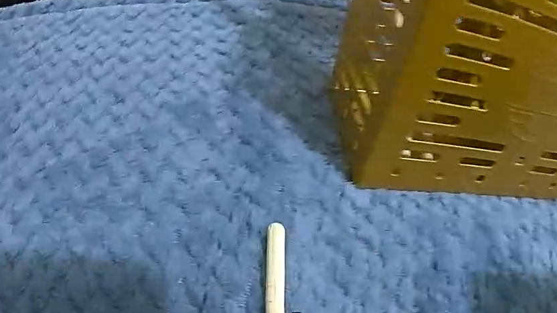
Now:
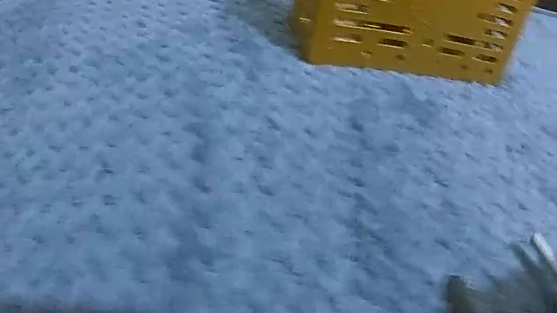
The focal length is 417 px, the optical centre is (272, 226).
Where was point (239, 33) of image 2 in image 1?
[256, 128]
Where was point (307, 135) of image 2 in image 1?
out of view
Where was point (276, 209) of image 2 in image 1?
out of view
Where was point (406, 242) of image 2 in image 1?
out of view
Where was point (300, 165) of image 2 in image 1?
out of view
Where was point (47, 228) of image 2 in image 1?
out of view
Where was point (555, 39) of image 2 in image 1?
out of view
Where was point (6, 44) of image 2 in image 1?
out of view
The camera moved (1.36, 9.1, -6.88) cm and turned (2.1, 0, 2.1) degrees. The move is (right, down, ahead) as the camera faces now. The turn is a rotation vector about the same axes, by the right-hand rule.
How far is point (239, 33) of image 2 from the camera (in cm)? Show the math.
Same point in image 1: (256, 128)
Lens distortion: too large to triangulate
Depth ≈ 26.5 cm
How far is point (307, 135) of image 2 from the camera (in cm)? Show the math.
Same point in image 1: out of view, so can't triangulate
Depth ≈ 20.5 cm
